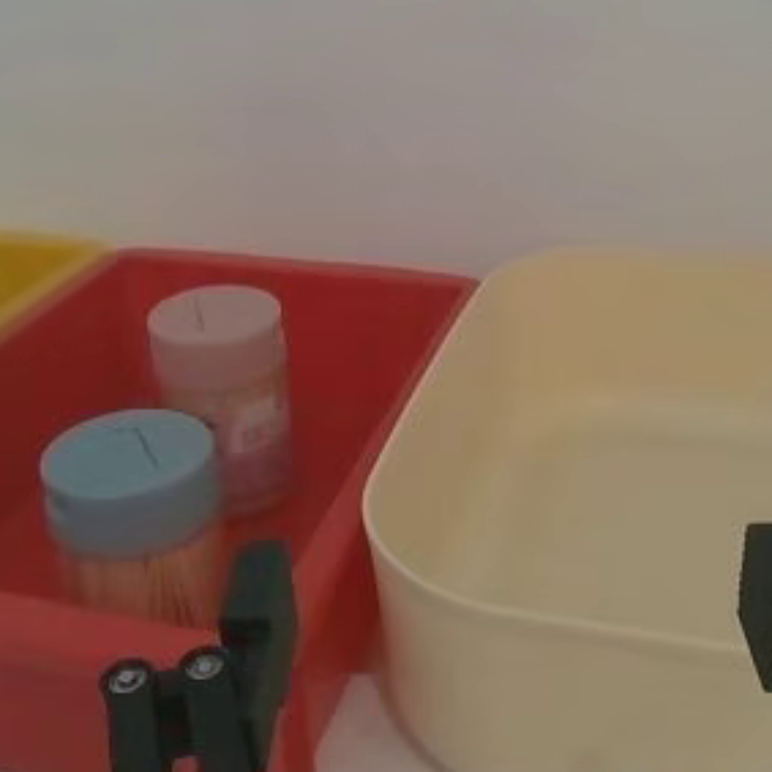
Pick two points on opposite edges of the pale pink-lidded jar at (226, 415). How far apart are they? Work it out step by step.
Physical size: about 8.6 cm
Opposite edges: (210, 286), (239, 513)
Size in pixels = sqrt((239 - 210)^2 + (513 - 286)^2) = 229 px
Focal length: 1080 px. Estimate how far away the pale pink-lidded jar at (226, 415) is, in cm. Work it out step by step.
Depth = focal length * physical size / size in pixels = 1080 * 8.6 / 229 = 40.6 cm
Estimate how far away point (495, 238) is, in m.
0.523
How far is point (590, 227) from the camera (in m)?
0.508
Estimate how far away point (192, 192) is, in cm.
54.9
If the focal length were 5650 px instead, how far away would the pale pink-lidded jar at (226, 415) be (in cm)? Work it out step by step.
Depth = focal length * physical size / size in pixels = 5650 * 8.6 / 229 = 212.2 cm
